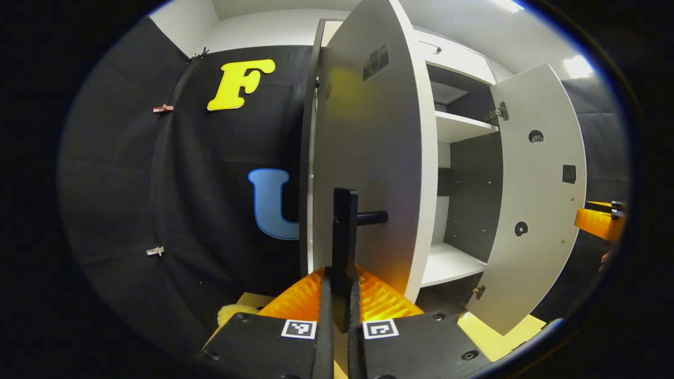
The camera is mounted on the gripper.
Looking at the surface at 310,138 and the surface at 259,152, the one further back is the surface at 259,152.
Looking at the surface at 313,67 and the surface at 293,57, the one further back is the surface at 293,57.
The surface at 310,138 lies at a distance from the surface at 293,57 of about 71.6 cm.
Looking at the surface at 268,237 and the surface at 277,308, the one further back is the surface at 268,237.
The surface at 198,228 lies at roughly 66.1 cm from the camera.
